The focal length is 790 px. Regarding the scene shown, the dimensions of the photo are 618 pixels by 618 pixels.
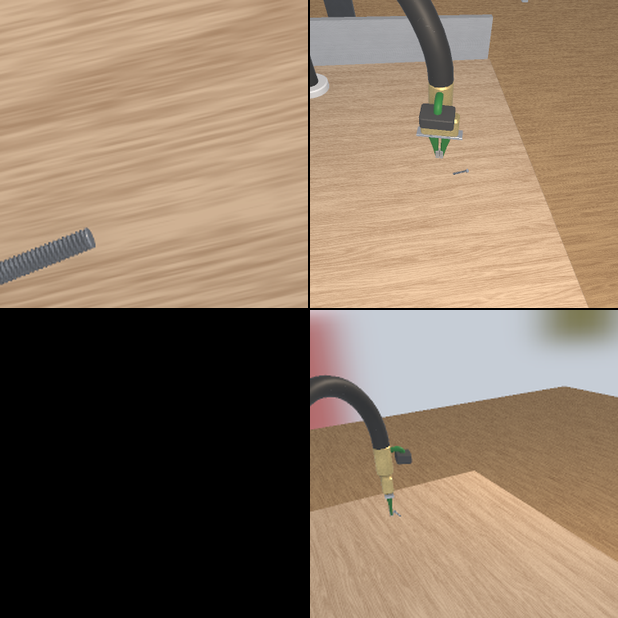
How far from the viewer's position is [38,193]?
17.8 cm

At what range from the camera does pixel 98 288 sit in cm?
17.8

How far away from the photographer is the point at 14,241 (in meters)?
0.18

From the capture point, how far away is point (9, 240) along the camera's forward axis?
179 mm
